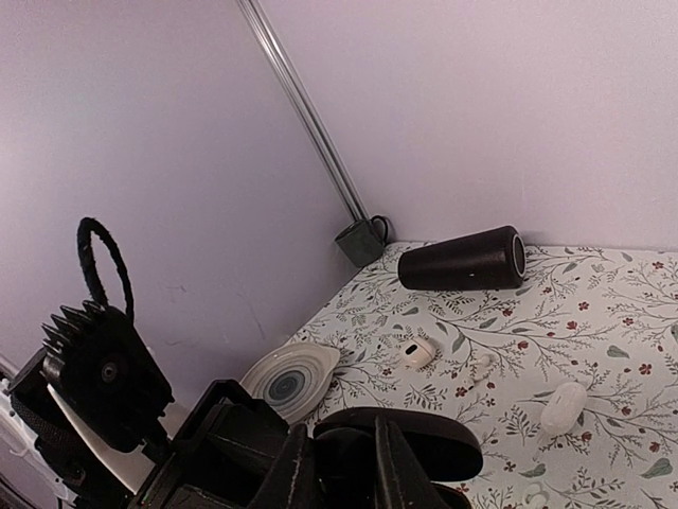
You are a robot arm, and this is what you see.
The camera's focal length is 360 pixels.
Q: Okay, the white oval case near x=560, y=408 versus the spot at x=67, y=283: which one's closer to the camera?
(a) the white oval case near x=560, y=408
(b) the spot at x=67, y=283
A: (a) the white oval case near x=560, y=408
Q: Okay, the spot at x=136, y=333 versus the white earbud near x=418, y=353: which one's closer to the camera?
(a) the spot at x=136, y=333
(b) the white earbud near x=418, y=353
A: (a) the spot at x=136, y=333
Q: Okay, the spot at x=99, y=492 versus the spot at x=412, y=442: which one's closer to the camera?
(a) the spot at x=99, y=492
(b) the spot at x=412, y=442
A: (b) the spot at x=412, y=442
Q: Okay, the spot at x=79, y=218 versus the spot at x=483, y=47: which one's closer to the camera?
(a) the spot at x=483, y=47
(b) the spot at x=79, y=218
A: (a) the spot at x=483, y=47
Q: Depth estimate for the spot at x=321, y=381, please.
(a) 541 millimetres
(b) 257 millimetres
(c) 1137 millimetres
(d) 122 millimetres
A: (a) 541 millimetres
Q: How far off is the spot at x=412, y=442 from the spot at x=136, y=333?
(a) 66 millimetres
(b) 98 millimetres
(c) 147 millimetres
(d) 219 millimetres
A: (b) 98 millimetres
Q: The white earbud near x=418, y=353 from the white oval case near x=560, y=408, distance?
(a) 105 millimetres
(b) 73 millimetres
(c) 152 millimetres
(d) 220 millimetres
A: (d) 220 millimetres
